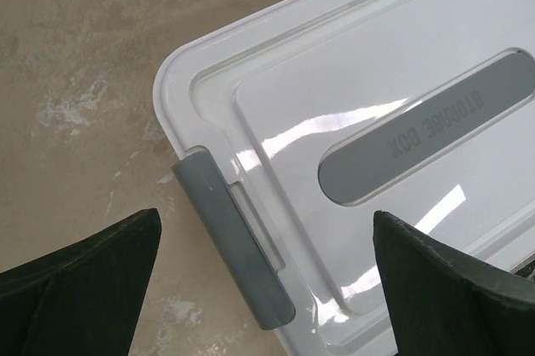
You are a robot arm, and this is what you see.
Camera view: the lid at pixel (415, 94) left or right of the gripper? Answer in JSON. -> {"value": "right"}
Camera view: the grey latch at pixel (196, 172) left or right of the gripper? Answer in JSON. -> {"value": "left"}
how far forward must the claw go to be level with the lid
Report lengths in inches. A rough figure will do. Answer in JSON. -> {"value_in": 4}
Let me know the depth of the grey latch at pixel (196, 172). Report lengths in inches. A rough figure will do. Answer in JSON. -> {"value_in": 8}
